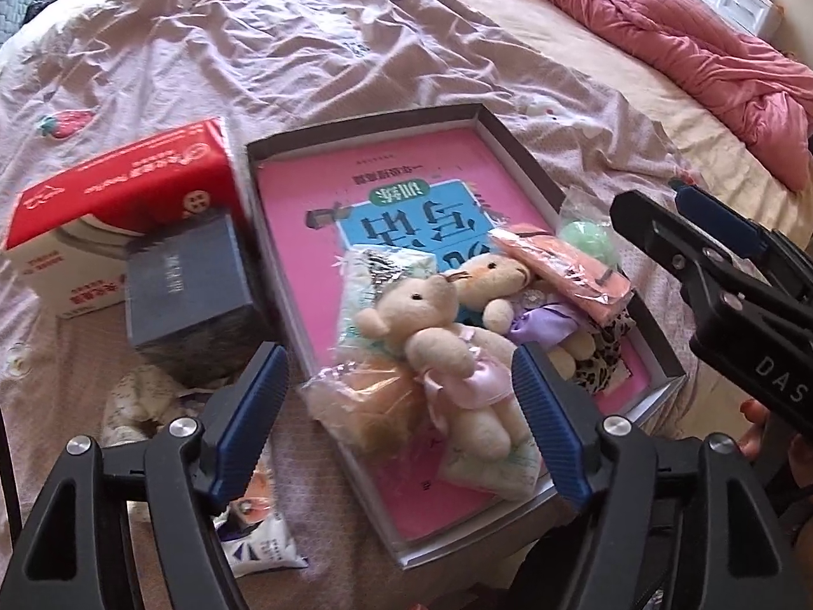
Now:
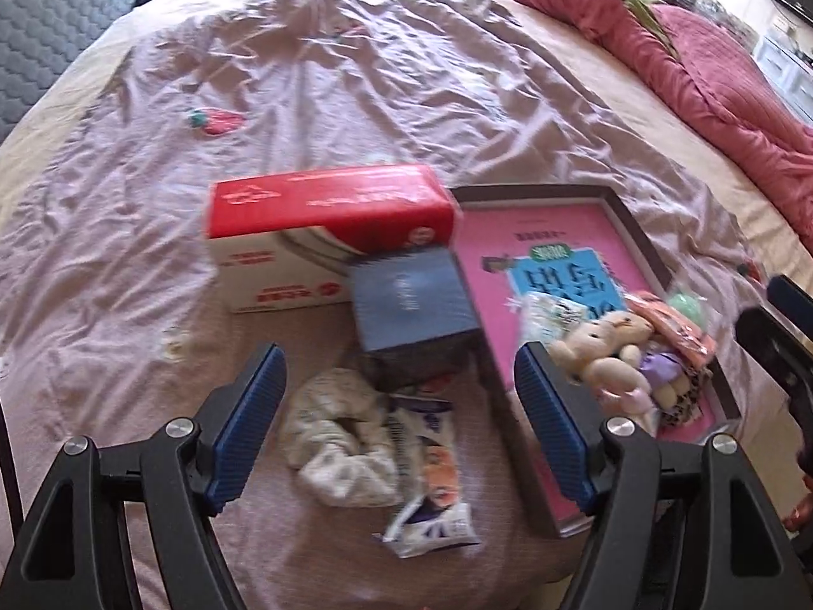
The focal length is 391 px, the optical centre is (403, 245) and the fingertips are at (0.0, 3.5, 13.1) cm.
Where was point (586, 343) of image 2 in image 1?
[403, 309]
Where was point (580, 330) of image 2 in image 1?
[398, 291]
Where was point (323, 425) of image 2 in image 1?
[120, 431]
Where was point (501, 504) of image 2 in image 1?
[340, 518]
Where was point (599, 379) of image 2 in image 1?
[420, 360]
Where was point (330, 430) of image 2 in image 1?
[126, 436]
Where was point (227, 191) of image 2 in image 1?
[29, 197]
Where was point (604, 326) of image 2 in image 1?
[433, 282]
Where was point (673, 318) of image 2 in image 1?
[560, 256]
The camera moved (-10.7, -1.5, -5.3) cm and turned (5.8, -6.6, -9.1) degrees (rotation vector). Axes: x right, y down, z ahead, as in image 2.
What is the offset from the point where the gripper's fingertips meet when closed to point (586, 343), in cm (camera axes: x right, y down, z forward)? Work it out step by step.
Match in image 1: (403, 309)
Lens distortion: too large to triangulate
Depth by eye ~ 23.4 cm
Right of the camera ~ 12.2 cm
Down from the camera ~ 6.5 cm
Offset = (right, down, depth) - fingertips = (12.2, 6.5, 23.4) - (0.0, 3.5, 13.1) = (12.2, 3.0, 10.3) cm
Between the fingers? no
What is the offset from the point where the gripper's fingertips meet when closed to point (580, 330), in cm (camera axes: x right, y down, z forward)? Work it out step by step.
Match in image 1: (398, 291)
Lens distortion: too large to triangulate
Depth by eye ~ 24.4 cm
Right of the camera ~ 12.1 cm
Down from the camera ~ 5.8 cm
Offset = (right, down, depth) - fingertips = (12.1, 5.8, 24.4) - (0.0, 3.5, 13.1) = (12.1, 2.3, 11.3) cm
Between the fingers? no
